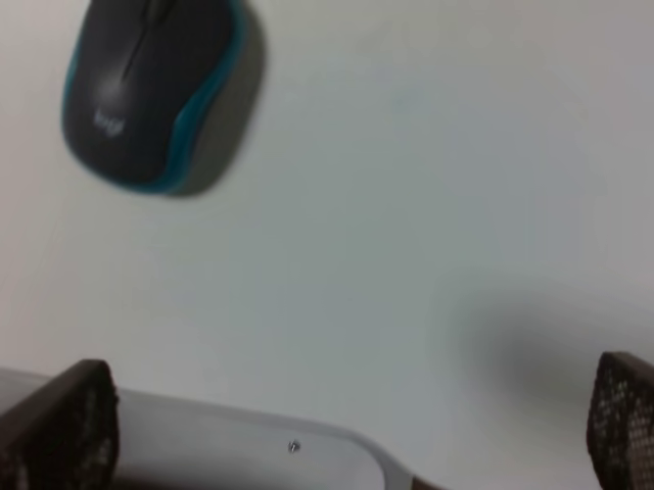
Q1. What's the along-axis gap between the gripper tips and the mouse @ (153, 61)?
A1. 14.4 cm

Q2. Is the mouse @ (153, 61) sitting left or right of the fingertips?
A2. left

